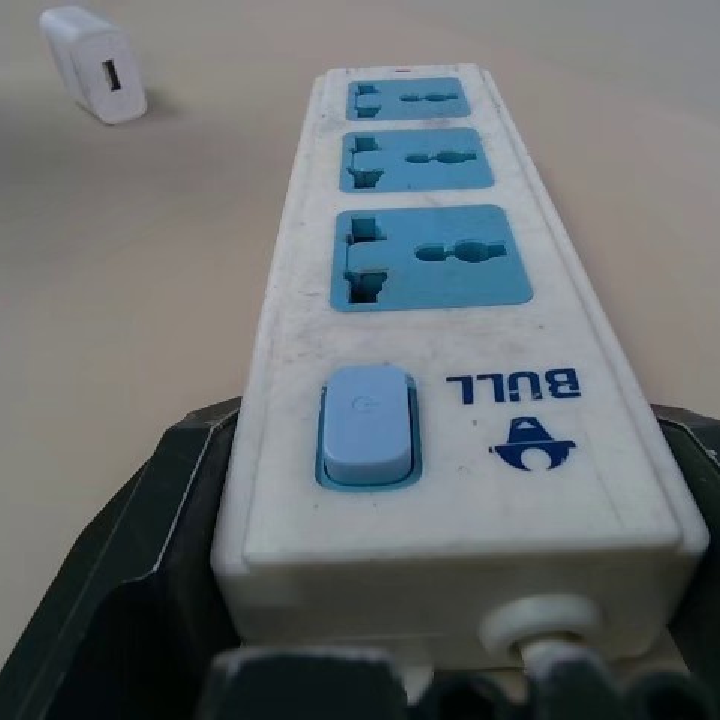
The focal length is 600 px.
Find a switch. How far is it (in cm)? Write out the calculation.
Pixel: (366, 431)
Edges: (323, 426), (410, 426)
Size in the image = 410 − 323 = 87 px
Actual size ≈ 1.0 cm
Distance = focal length × actual size / size in the image = 600 × 1.0 / 87 = 6.9 cm
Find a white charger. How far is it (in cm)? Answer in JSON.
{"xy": [96, 63], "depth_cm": 23.4}
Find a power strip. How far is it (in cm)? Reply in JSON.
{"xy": [456, 491], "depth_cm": 6.7}
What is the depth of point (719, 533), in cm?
6.4
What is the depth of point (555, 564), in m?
0.063
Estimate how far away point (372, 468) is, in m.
0.067
